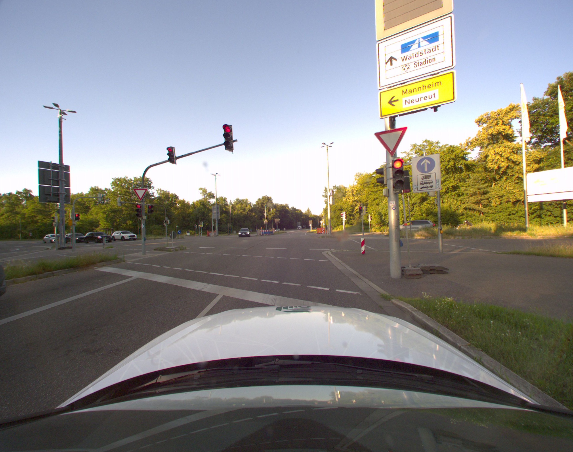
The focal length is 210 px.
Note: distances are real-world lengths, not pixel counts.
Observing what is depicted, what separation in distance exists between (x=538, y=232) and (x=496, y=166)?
23.6 metres

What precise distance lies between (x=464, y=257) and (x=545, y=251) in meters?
3.01

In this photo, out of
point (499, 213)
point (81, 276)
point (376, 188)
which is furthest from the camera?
point (376, 188)

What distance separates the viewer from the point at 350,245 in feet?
48.4

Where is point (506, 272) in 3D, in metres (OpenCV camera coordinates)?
(5.67, 1.25, 5.63)

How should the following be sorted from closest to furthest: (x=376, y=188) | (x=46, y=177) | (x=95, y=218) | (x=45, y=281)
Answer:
(x=45, y=281) → (x=46, y=177) → (x=376, y=188) → (x=95, y=218)

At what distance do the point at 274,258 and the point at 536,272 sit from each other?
323 inches

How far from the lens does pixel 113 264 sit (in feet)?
31.6

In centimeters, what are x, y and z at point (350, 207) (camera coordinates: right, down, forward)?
(1768, -506, 6369)

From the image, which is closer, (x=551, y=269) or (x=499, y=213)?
(x=551, y=269)

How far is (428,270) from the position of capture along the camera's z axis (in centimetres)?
604

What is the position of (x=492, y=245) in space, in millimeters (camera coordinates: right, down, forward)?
(11123, 1120, 11815)

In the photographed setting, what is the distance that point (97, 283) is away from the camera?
6109 mm

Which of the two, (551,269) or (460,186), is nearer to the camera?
(551,269)

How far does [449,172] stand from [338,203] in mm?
29925

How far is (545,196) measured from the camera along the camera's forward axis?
15237mm

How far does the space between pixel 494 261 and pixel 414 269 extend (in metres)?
3.80

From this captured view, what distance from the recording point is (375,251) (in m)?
10.9

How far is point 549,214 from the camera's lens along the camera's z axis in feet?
95.3

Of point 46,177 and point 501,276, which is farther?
point 46,177

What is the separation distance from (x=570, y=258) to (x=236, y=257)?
12.6 metres

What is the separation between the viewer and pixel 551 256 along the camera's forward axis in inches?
305

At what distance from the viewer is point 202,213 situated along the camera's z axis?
6615 centimetres
